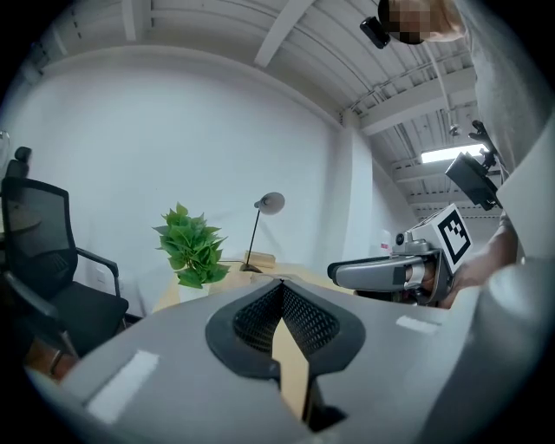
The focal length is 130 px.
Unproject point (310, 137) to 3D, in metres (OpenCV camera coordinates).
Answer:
(0.337, -0.883, 1.232)

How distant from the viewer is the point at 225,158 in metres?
0.867

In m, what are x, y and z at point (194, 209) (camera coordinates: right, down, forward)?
(-0.567, -0.075, 0.790)

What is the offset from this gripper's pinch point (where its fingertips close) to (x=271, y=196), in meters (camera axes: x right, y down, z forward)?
(-0.044, -0.175, 0.539)

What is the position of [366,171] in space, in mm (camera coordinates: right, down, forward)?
(1040, -589, 1338)

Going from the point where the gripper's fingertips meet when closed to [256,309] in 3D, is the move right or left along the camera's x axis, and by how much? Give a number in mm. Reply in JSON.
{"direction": "left", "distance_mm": 22}

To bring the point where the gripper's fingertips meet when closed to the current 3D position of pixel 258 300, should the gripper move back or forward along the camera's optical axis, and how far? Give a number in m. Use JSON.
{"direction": "back", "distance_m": 0.033}

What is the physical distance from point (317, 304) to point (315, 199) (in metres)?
1.260

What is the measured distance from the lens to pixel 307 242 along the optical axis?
121.9cm

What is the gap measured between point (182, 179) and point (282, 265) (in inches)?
38.13

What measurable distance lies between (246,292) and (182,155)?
1035mm

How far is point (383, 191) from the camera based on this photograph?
6.912 feet

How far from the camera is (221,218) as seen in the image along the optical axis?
87.5 centimetres

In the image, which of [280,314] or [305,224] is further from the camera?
[305,224]

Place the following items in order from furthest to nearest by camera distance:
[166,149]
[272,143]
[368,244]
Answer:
[368,244] > [272,143] > [166,149]

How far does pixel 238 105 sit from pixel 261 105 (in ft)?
0.733

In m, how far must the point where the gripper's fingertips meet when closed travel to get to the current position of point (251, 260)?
0.802

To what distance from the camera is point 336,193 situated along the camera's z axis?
132.5 cm

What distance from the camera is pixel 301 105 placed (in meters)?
1.168

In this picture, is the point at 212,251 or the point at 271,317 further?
the point at 212,251

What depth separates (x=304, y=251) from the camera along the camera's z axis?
1.206m

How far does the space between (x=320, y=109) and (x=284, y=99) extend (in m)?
0.425

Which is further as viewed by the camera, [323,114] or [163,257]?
[323,114]

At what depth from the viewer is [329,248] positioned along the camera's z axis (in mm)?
1260

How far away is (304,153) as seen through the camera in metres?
1.195

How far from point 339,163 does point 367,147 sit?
0.540m

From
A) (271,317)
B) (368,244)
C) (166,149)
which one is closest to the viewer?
(271,317)
